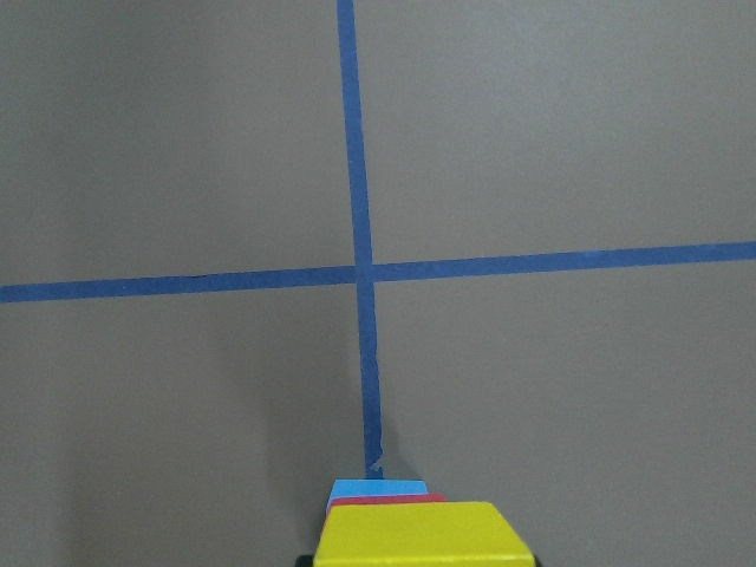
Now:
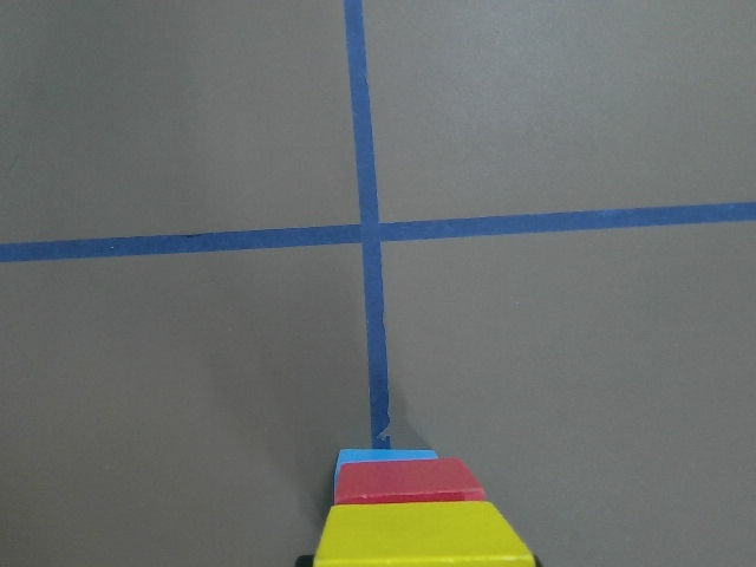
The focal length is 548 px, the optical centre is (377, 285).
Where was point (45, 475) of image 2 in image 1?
[61, 500]
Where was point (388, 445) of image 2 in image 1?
[380, 476]
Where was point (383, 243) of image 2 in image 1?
[376, 284]
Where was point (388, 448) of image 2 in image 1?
[380, 478]
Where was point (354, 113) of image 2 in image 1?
[350, 161]
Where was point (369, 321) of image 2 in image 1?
[363, 358]
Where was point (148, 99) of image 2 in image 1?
[157, 148]
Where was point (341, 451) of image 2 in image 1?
[336, 482]
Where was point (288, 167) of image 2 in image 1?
[288, 211]
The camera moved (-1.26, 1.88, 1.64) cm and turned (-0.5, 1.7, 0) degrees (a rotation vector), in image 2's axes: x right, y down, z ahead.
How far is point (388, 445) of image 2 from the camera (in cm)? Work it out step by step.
Same point in image 1: (380, 476)
Lens distortion: small
With the camera's turn undone = (380, 476) rotated by (0.5, -1.7, 0) degrees = (364, 471)
Parallax in y = 471 - 445 = 26 px
Pixels from centre = 471 - 285 = 186 px
Depth = (focal length * move down - pixels from centre * move ahead) / parallax = (548 * 1.88 - 186 * 1.64) / 26 = (1030.24 - 305.04) / 26 = 725.2 / 26 = 27.9 cm
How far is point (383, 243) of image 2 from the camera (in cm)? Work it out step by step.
Same point in image 1: (376, 284)
Lens distortion: small
With the camera's turn undone = (376, 284) rotated by (0.5, -1.7, 0) degrees = (360, 279)
Parallax in y = 279 - 243 = 36 px
Pixels from centre = 279 - 285 = -6 px
Depth = (focal length * move down - pixels from centre * move ahead) / parallax = (548 * 1.88 - (-6) * 1.64) / 36 = (1030.24 - (-9.84)) / 36 = 1040.08 / 36 = 28.9 cm
